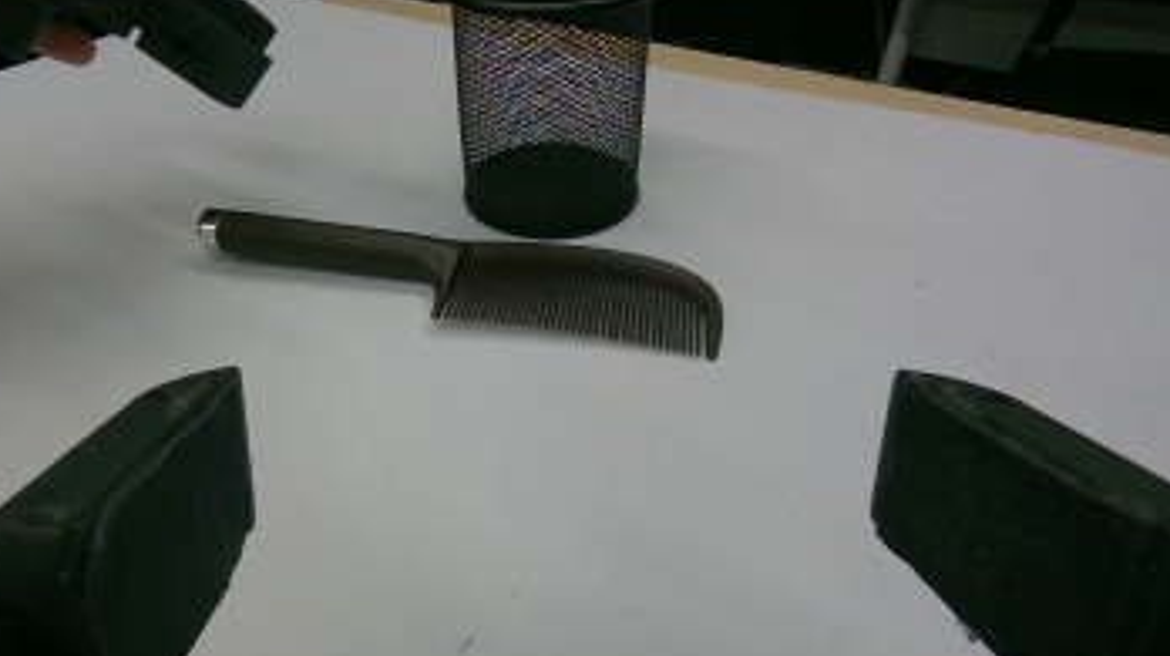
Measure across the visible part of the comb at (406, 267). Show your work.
Physical size ~ 21.4 cm
Opposite edges: (200, 237), (719, 313)
Size in pixels = sqrt((719 - 200)**2 + (313 - 237)**2) = 525 px
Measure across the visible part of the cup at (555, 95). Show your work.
Physical size ~ 7.6 cm
Opposite edges: (458, 95), (643, 95)
Size in pixels = 643 - 458 = 185 px
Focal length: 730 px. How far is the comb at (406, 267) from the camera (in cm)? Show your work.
Depth = focal length * physical size / size in pixels = 730 * 21.4 / 525 = 29.8 cm
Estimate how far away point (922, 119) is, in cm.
39.2
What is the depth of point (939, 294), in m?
0.28
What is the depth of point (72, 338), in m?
0.28
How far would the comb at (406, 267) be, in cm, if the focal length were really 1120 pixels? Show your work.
Depth = focal length * physical size / size in pixels = 1120 * 21.4 / 525 = 45.7 cm
